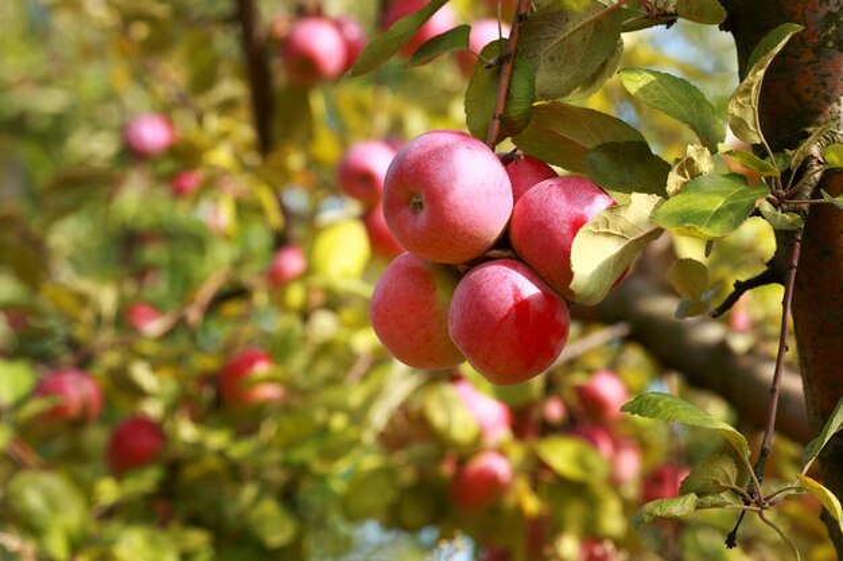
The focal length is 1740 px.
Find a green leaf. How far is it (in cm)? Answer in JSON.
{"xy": [570, 133], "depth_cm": 94.5}
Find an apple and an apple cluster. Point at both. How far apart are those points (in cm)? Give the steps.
Apple: at (446, 197), depth ≈ 89.5 cm
Apple cluster: at (462, 238), depth ≈ 90.1 cm
Gap in the image plane ≈ 2.3 cm
Depth gap = 90.1 - 89.5 = 0.6 cm
Total distance = √(gap in the image plane² + depth gap²) = √(2.3² + 0.6²) = 2.4 cm
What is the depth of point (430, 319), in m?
0.932
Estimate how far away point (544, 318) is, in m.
0.900
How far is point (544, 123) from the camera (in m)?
0.947
